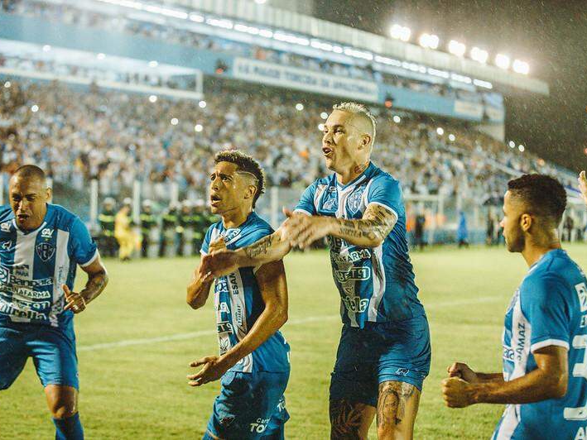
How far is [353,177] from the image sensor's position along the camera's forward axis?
468cm

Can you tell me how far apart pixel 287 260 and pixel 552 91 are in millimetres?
41919

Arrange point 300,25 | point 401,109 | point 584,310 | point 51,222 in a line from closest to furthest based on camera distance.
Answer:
point 584,310 < point 51,222 < point 300,25 < point 401,109

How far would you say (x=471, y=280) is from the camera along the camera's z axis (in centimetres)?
1909

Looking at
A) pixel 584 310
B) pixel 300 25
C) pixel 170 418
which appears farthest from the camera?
pixel 300 25

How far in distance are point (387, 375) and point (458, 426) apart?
101 inches

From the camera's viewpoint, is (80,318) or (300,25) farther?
(300,25)

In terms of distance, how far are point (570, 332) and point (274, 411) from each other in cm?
169

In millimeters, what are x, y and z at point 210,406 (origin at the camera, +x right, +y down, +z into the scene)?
(-779, 1757, 7244)

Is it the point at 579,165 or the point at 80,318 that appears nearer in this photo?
the point at 80,318

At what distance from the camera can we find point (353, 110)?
4684 millimetres

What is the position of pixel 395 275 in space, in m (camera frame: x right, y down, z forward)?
(0.60, 0.33, 4.58)

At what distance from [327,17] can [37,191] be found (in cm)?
4027

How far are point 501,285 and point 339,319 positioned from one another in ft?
22.5

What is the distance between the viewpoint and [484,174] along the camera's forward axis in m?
46.5

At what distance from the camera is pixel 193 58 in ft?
124

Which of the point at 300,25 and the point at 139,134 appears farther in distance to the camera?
the point at 300,25

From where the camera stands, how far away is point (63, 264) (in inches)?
218

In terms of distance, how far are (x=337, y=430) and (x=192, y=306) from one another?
1152mm

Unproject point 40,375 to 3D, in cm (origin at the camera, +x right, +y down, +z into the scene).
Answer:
(-173, 107, 524)

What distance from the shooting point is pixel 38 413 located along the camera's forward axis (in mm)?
7003

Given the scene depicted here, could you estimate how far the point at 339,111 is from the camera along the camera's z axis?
15.3ft

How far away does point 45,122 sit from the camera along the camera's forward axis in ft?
92.0
